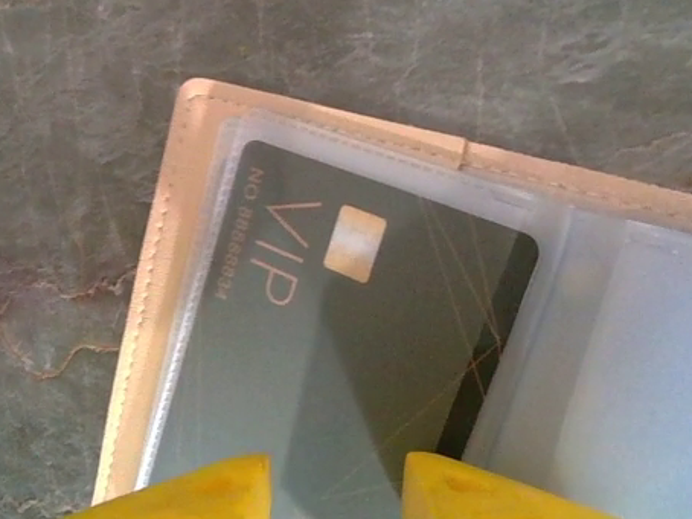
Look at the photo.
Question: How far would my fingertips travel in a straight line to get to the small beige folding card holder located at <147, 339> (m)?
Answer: 0.059 m

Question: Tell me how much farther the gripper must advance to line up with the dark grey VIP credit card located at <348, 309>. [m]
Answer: 0.018 m

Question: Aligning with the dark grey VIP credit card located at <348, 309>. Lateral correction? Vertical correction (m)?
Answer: 0.001 m to the right / 0.021 m up

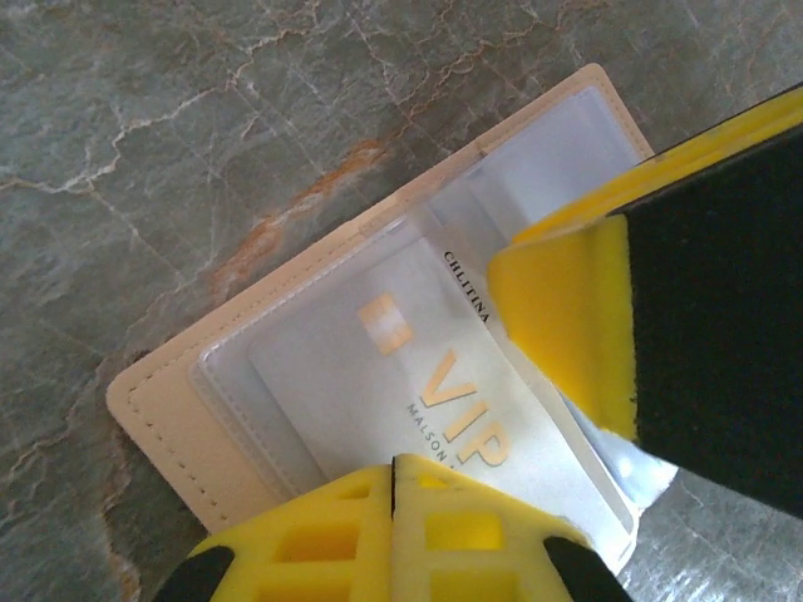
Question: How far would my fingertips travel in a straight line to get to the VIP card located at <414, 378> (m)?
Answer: 0.022 m

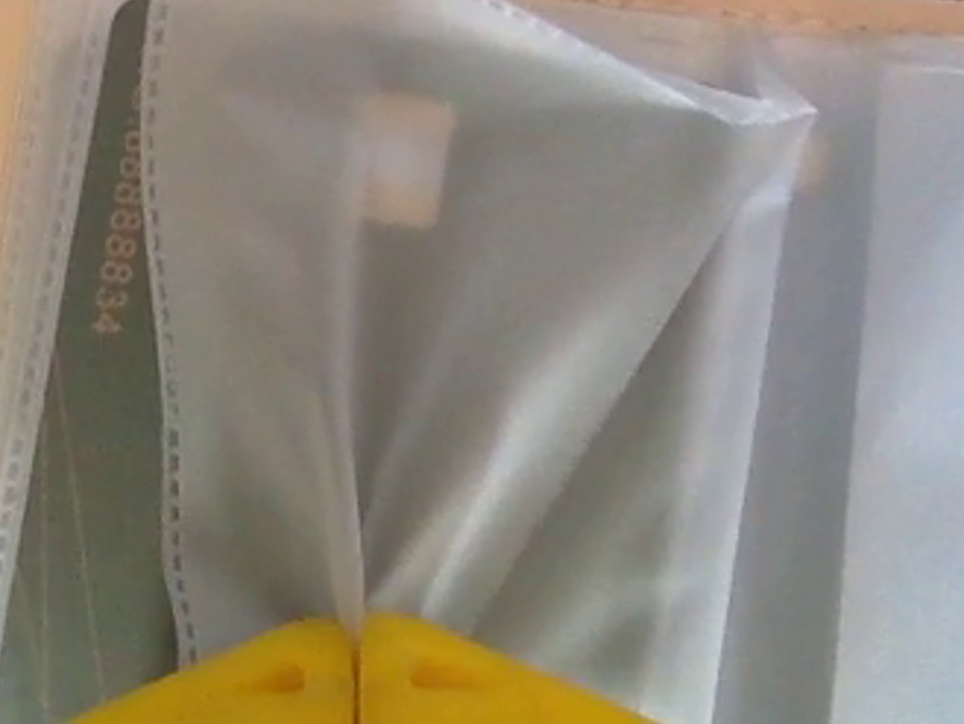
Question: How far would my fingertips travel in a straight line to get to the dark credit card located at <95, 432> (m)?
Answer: 0.034 m

